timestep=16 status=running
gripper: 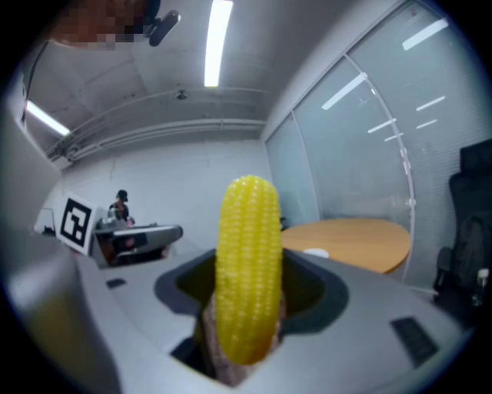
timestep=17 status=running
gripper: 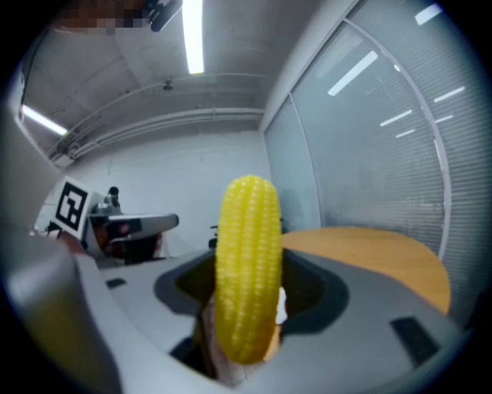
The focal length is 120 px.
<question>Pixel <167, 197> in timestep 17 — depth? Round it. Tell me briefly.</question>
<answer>I'd say 2.0 m.</answer>
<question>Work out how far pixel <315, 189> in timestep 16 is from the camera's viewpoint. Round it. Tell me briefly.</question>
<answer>It's roughly 1.4 m from the lens.</answer>
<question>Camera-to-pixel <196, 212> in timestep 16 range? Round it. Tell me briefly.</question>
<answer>Roughly 2.2 m from the viewpoint.</answer>
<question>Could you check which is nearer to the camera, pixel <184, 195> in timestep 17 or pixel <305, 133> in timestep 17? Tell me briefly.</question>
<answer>Pixel <305, 133> in timestep 17 is in front.</answer>
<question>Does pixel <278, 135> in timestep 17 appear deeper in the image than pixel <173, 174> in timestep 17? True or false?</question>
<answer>False</answer>
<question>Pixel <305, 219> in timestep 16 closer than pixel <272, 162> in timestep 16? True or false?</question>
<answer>True</answer>
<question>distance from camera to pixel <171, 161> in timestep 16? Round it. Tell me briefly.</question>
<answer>Somewhere near 2.2 m.</answer>
